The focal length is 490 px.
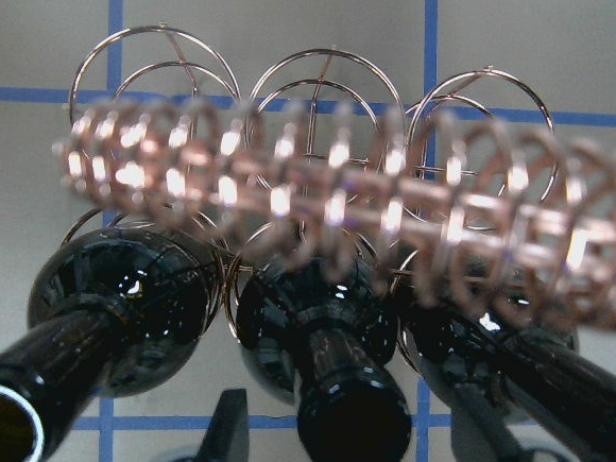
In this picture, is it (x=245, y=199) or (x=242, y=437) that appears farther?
(x=242, y=437)

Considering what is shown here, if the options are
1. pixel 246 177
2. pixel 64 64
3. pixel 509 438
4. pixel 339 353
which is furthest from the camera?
pixel 64 64

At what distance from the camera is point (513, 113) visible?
1.235 feet

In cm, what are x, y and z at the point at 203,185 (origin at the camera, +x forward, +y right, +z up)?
(6.1, -1.3, 0.6)

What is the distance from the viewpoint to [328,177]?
2.40 inches

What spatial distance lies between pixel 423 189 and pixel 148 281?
0.152 meters

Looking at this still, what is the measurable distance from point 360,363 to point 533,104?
1.059 feet

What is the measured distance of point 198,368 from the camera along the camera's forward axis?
36.8 cm

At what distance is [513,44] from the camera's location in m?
0.375

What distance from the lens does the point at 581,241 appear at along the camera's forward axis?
69 millimetres

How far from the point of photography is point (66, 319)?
0.158 meters

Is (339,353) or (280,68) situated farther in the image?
(280,68)

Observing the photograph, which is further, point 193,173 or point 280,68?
point 280,68

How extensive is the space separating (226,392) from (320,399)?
0.104 ft

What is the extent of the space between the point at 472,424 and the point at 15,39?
1.275 ft

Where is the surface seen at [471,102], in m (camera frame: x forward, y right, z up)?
(0.350, 0.117, 0.092)

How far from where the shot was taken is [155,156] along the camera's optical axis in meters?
0.062

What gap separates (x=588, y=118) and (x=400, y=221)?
389mm

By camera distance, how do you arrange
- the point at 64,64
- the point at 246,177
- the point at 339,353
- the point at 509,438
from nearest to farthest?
the point at 246,177
the point at 509,438
the point at 339,353
the point at 64,64

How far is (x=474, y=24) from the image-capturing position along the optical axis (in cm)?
37.3

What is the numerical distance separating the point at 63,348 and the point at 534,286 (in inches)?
4.83

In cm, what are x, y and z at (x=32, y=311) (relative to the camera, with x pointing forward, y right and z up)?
(19.6, -10.9, -3.2)

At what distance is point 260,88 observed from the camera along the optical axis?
0.361m
